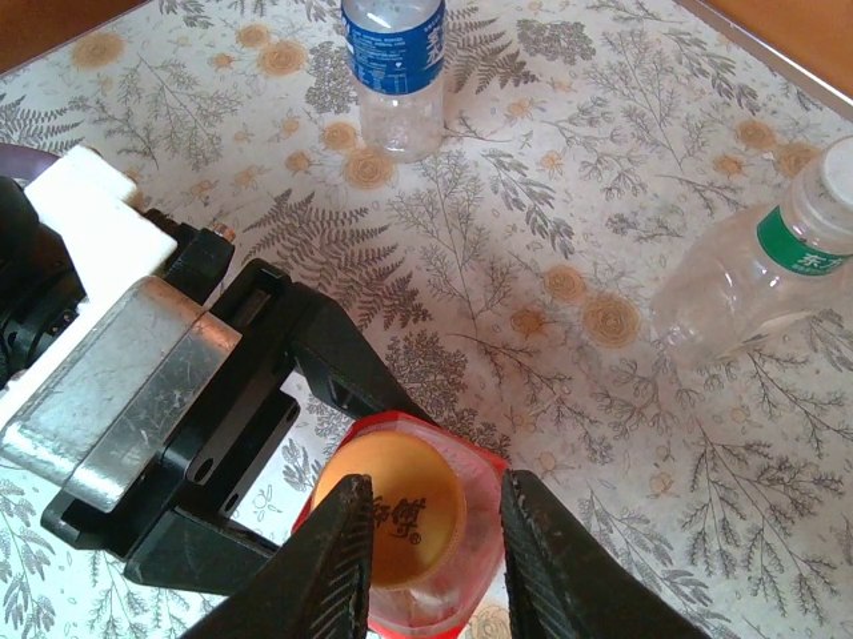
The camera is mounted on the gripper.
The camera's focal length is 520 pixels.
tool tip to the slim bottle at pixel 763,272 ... 21.8 cm
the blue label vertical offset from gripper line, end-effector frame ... 7.2 cm up
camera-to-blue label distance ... 31.3 cm
